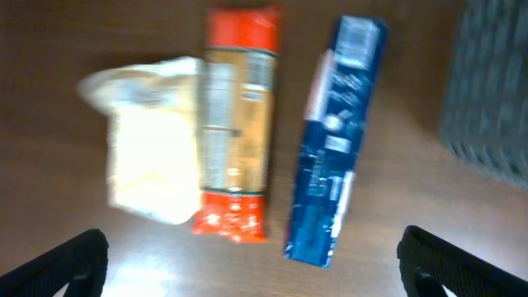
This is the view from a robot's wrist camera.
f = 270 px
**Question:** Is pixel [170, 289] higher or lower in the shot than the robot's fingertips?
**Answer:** lower

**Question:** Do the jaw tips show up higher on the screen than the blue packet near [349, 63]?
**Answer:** no

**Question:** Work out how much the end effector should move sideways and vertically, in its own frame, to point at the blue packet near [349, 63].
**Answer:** right: 8.9 cm; up: 3.0 cm

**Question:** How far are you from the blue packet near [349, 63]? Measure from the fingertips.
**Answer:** 23.9 cm

